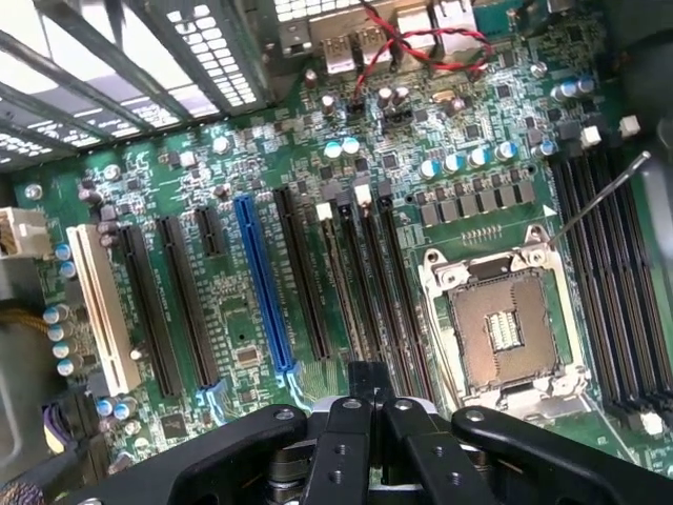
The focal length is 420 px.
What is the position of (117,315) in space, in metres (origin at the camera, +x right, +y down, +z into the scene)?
(-0.112, 0.030, 0.210)

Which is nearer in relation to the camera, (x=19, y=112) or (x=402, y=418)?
(x=402, y=418)

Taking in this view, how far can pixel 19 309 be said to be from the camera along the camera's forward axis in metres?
0.20

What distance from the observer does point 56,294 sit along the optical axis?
215 mm

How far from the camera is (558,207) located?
8.56 inches

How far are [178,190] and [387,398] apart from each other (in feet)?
0.50

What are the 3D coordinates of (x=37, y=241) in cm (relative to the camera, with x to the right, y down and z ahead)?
(-14.9, -0.8, 20.4)

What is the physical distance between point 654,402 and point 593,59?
182 mm

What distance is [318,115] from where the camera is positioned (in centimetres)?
21.5

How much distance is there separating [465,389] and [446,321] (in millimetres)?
38

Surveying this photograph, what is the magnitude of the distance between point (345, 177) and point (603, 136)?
128 mm

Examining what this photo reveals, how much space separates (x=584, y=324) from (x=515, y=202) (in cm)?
7.7

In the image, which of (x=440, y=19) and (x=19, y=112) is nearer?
(x=19, y=112)

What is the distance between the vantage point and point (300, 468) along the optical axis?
10.0 centimetres

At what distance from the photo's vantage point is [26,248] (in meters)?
0.20

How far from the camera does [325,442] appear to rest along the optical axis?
0.291 ft

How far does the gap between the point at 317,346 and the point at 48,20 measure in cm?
16.2

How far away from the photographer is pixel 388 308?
0.21 metres

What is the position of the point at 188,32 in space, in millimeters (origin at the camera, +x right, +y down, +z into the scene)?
(-47, -71, 130)

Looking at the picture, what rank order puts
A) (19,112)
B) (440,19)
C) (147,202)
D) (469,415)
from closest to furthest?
(469,415)
(19,112)
(440,19)
(147,202)

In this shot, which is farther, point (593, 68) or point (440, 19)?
point (593, 68)

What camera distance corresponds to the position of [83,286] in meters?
0.20

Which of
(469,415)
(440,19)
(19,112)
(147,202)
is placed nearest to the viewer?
(469,415)
